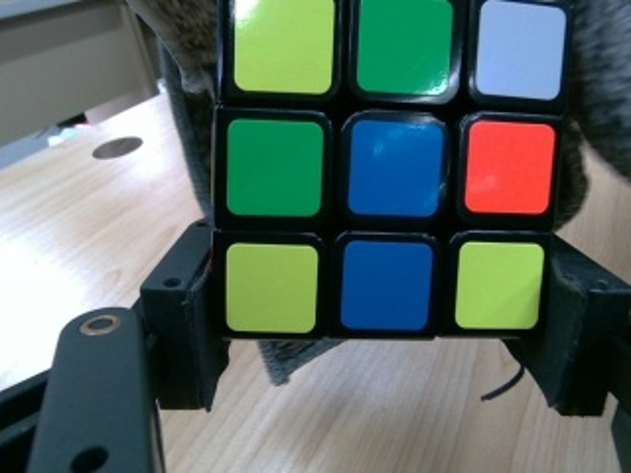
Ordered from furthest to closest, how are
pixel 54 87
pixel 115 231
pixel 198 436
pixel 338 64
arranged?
1. pixel 54 87
2. pixel 115 231
3. pixel 198 436
4. pixel 338 64

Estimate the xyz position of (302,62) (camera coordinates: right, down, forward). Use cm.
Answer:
(-0.2, -3.0, 7.4)

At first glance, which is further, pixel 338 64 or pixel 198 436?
pixel 198 436

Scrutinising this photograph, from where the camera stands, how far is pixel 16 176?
1.306 ft

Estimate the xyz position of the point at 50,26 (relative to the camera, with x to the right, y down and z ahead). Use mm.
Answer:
(-893, -708, 1436)

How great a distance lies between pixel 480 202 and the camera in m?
0.078

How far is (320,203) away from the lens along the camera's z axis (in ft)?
0.256

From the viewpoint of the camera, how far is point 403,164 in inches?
3.04

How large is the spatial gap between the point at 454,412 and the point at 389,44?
0.146 meters

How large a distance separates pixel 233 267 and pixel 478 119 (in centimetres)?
5.2

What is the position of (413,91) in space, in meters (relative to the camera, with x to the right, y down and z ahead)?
(0.017, -0.026, 0.076)

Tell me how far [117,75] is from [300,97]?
1.879 metres

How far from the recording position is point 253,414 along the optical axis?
0.582 feet

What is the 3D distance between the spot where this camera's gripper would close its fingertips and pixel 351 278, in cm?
3.4

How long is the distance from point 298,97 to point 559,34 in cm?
4.8

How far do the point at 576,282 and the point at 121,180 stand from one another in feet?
1.201

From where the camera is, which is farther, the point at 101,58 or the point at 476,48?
the point at 101,58

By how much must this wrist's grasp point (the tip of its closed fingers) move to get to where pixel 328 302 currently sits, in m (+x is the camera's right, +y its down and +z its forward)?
(-0.008, 0.005, -0.033)

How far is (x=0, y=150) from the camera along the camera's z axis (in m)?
1.390

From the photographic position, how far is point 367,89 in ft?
0.246

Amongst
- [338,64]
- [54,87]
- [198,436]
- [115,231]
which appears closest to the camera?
[338,64]

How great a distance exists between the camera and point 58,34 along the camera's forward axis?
1460 mm

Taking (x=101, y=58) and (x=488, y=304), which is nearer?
(x=488, y=304)

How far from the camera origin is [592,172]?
0.297m

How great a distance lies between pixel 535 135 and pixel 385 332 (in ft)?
0.149

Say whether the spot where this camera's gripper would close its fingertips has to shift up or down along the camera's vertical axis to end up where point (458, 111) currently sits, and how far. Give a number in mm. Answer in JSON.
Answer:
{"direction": "up", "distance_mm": 30}

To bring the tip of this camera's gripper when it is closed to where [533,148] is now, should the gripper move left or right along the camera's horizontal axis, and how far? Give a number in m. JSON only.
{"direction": "right", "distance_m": 0.029}
